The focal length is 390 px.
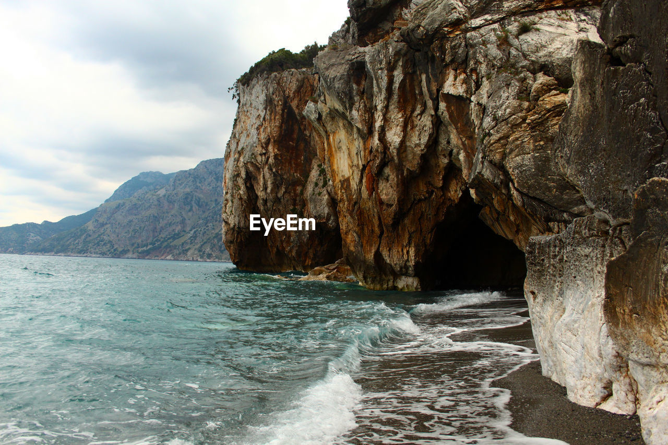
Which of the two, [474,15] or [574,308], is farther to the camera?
[474,15]

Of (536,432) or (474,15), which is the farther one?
(474,15)

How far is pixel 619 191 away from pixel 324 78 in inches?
801

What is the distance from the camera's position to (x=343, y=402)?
5.61 meters

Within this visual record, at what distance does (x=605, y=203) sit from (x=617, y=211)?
195 millimetres

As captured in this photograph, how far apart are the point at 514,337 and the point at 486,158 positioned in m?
4.57

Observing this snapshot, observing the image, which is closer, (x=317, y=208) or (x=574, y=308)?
(x=574, y=308)

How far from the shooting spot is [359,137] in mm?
21359

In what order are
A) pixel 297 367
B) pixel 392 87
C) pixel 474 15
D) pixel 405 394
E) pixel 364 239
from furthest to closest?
pixel 364 239 → pixel 392 87 → pixel 474 15 → pixel 297 367 → pixel 405 394

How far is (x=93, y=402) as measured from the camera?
570cm

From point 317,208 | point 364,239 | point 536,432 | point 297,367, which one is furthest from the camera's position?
point 317,208

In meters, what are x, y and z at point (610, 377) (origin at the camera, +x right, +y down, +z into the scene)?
(2.95, 1.66, 4.12)

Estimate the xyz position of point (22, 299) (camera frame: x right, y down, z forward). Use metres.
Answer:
(-14.15, 3.48, 17.52)

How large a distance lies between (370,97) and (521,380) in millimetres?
16725

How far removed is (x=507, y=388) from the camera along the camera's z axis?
18.6ft

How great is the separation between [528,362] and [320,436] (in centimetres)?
429

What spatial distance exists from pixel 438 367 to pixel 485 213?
908 cm

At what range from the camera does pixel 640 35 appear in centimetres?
399

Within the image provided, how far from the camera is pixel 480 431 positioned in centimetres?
437

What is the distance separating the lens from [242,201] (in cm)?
4025

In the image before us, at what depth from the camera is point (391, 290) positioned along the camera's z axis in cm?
2216

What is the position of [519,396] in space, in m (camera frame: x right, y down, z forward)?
(2.52, 2.37, 5.24)

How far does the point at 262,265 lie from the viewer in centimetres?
4359
